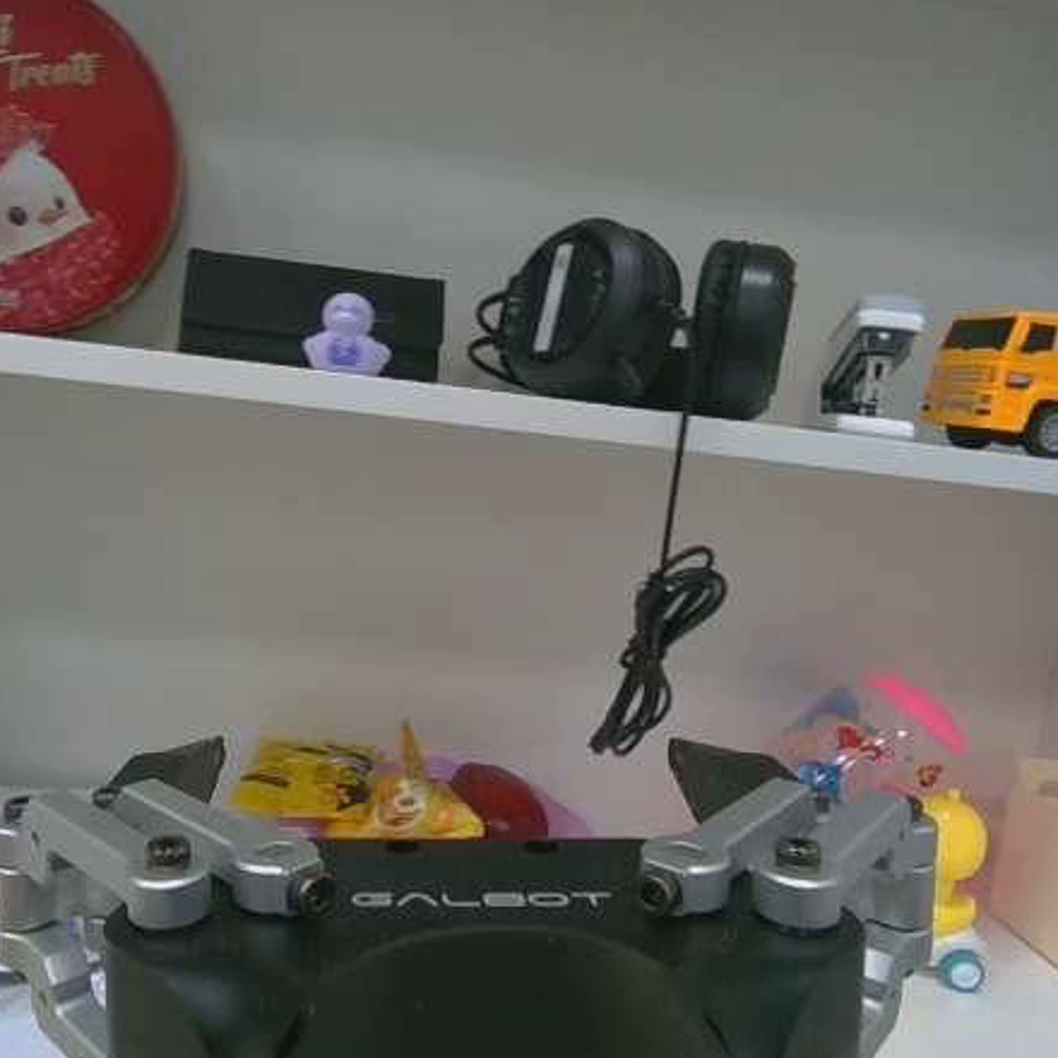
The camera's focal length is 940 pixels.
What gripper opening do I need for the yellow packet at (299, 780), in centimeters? The yellow packet at (299, 780): about 5.4 cm.
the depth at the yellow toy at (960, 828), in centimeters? Depth: 60.0 cm.
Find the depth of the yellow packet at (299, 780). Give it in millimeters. Maybe 639 mm.
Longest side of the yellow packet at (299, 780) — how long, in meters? I'd say 0.086 m.
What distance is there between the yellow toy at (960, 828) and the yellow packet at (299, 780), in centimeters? approx 43.2 cm
